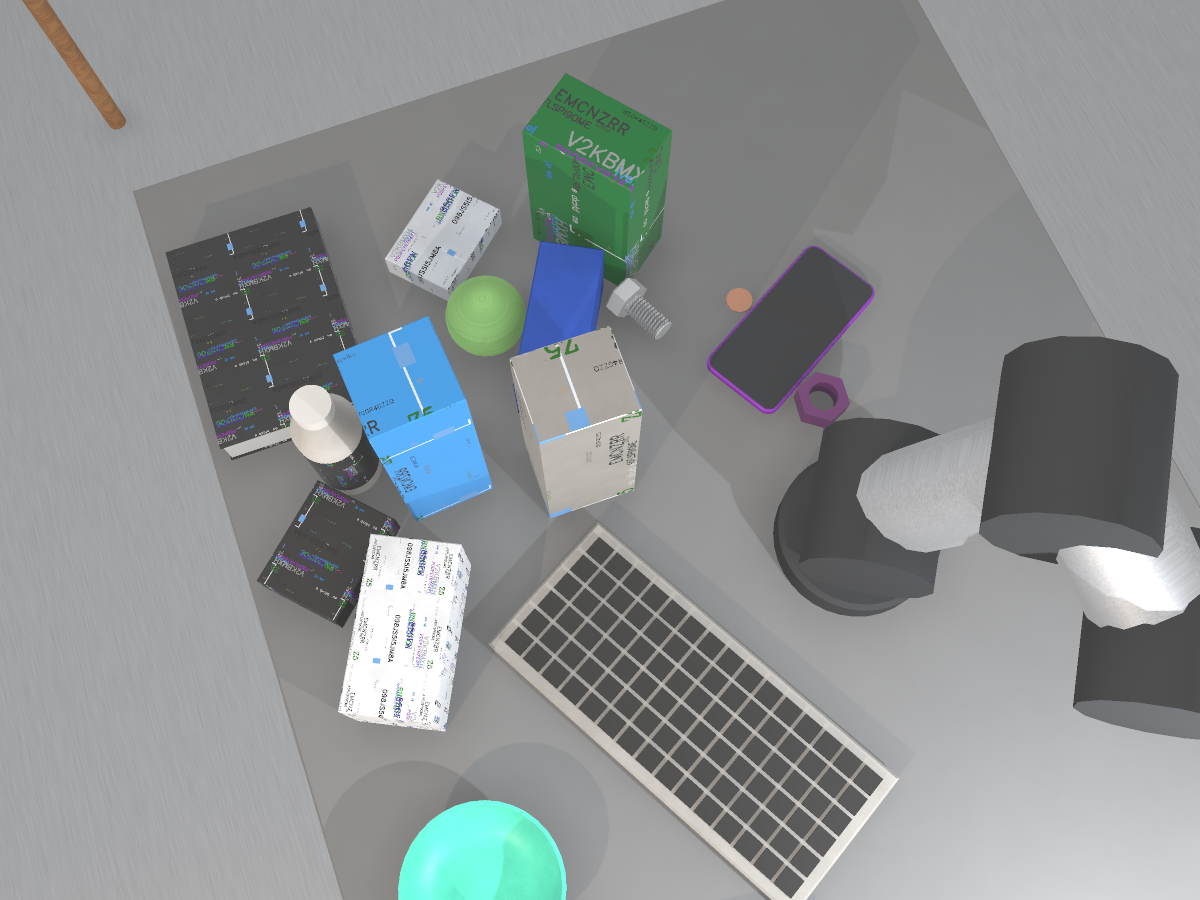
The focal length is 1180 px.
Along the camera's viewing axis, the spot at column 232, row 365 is 966 millimeters out.
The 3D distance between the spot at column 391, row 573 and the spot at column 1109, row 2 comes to 1714 millimeters.
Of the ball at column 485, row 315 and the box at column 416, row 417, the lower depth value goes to the box.
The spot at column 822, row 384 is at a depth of 978 millimeters.
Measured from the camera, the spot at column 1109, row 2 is 1973 millimeters away.
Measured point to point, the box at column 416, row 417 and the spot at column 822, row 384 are 374 millimeters apart.
